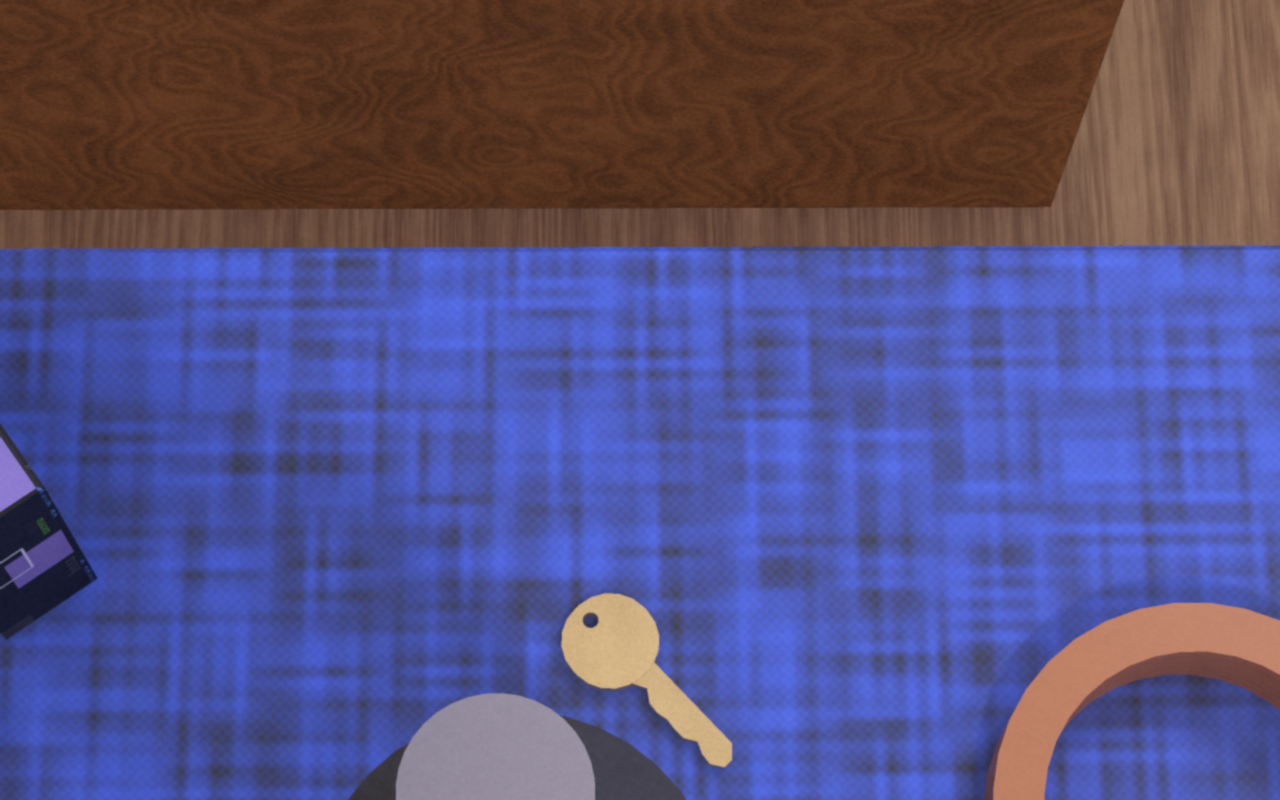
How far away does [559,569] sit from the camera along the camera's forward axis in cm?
80.6

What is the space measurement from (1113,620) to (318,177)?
3.306 ft

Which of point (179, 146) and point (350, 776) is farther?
point (179, 146)

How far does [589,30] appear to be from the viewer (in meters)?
1.553

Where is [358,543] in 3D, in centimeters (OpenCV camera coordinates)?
(-7.1, 3.6, 80.8)

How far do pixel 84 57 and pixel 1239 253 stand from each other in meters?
0.868

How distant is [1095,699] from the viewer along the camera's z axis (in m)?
0.797

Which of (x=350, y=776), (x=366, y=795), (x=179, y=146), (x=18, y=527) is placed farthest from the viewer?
(x=179, y=146)

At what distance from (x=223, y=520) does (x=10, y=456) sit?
90 mm

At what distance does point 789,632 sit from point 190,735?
0.492ft

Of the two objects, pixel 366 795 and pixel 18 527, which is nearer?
pixel 366 795

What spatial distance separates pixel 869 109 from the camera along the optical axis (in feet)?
5.401

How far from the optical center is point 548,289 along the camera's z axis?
2.720 ft

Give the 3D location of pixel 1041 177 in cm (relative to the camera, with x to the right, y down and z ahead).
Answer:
(21.6, -12.0, 173.6)

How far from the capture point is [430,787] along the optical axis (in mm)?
484

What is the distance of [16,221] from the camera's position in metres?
1.769

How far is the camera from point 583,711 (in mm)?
795

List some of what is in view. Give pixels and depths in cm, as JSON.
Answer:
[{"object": "key", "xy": [631, 664], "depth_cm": 79.5}]
